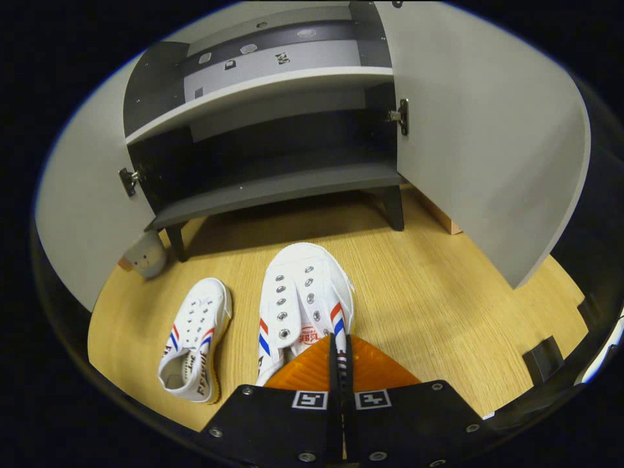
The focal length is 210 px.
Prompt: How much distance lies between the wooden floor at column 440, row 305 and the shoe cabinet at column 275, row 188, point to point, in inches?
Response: Roughly 12.6 in.

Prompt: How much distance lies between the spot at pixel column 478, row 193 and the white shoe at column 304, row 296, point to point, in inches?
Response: Roughly 7.3 in.

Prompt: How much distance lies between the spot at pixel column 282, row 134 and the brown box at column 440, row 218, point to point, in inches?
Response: Roughly 19.0 in.

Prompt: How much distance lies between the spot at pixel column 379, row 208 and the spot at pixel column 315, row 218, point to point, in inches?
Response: Roughly 6.0 in.

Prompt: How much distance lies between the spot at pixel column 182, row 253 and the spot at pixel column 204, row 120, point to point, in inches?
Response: Roughly 16.8 in.

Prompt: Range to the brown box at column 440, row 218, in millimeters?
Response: Roughly 376 mm.

